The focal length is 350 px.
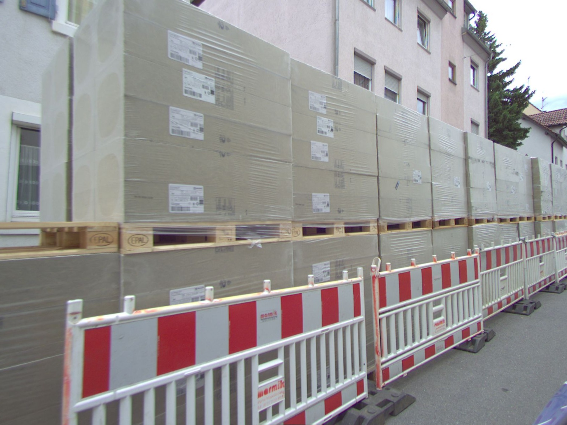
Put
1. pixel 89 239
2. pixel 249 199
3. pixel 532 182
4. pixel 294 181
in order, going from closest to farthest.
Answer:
pixel 89 239 → pixel 249 199 → pixel 294 181 → pixel 532 182

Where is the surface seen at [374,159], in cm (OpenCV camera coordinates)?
(88, -50, 336)

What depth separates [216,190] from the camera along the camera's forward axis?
6.93ft

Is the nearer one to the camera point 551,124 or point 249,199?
point 249,199

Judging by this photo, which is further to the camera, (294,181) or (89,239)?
(294,181)

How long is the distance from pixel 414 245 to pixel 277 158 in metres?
2.14

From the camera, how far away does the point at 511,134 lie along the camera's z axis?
21882mm

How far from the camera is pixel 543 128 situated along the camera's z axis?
26.8 m

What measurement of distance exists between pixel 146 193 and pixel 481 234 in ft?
16.2

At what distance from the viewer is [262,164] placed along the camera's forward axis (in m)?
2.38

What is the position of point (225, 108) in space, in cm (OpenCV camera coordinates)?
(-36, -61, 217)

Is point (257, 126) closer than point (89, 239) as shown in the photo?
No

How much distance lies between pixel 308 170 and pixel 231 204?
0.83 metres

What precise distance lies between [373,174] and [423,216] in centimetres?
114

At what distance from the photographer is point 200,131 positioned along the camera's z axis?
208cm

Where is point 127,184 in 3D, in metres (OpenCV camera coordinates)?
(-0.76, -0.13, 1.74)

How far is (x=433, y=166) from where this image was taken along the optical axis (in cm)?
427

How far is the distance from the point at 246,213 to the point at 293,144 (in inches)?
27.3

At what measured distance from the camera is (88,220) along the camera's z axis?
1741 mm

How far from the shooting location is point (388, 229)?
4084 millimetres

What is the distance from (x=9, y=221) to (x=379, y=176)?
9.41 feet

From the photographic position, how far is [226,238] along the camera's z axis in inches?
107

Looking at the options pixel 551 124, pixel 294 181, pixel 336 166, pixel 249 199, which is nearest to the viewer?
pixel 249 199
